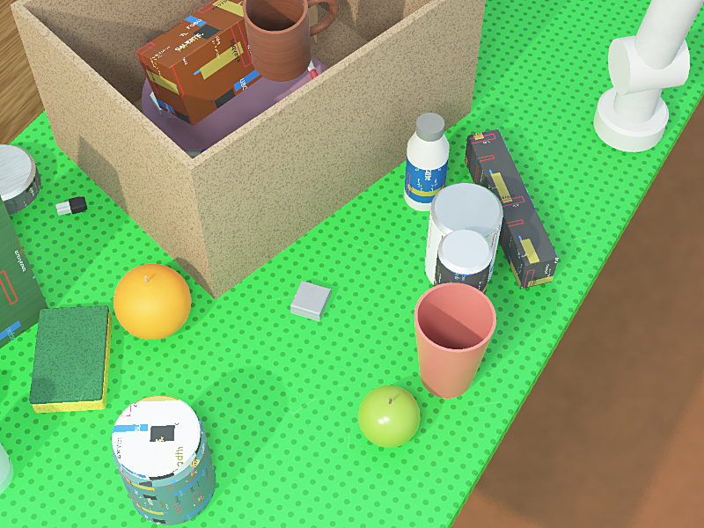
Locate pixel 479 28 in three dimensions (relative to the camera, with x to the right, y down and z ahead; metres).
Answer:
(0.142, -0.262, 1.214)

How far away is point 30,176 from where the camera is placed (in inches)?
48.44

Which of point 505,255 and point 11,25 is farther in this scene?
point 11,25

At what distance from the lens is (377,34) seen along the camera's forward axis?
4.501ft

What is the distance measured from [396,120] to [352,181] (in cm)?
8.5

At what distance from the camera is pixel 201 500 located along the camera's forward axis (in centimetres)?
101.6

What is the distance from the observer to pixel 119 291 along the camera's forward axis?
1108mm

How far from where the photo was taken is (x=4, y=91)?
167.9 centimetres

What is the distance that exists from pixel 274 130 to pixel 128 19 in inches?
11.82

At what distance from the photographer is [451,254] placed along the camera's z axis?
41.22 inches

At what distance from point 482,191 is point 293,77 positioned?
9.25 inches

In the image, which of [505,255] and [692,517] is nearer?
[505,255]

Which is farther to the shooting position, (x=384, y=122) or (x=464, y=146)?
(x=464, y=146)

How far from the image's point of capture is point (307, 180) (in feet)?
3.793

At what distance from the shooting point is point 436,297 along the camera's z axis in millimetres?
1059

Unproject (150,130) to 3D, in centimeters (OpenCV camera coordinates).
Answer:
(-19.0, -12.5, 102.2)

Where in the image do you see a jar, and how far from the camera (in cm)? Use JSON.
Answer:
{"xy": [164, 459], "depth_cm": 94.4}

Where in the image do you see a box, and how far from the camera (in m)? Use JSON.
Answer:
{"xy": [200, 62], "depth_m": 1.138}

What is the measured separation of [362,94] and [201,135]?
214 mm
